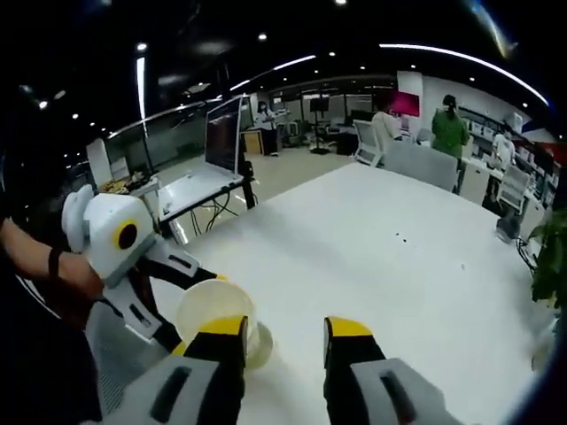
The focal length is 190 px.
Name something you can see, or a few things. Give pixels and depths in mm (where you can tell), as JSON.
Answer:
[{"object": "cup", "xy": [217, 310]}, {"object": "monitor", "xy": [221, 137], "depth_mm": 536}]

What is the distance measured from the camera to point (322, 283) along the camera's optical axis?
377 mm

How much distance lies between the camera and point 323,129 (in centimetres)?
438.2

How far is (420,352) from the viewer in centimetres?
20.3

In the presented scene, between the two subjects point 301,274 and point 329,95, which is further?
point 329,95

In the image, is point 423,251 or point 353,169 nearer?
point 423,251

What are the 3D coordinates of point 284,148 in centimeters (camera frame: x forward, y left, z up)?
(493.7, -1.4, 223.7)

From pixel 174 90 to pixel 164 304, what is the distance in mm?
5484

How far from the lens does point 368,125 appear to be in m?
1.579

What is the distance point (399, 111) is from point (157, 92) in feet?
17.530

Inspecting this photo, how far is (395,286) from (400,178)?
736 mm

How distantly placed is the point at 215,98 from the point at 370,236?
631.4 cm

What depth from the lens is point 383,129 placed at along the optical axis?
59.97 inches

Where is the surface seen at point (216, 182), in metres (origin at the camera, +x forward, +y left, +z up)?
(0.528, 0.205, 0.135)

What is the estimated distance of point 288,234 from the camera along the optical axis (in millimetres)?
536

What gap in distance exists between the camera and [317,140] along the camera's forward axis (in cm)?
421.6

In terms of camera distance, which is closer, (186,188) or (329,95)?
(186,188)

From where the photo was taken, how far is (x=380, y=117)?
150.3cm
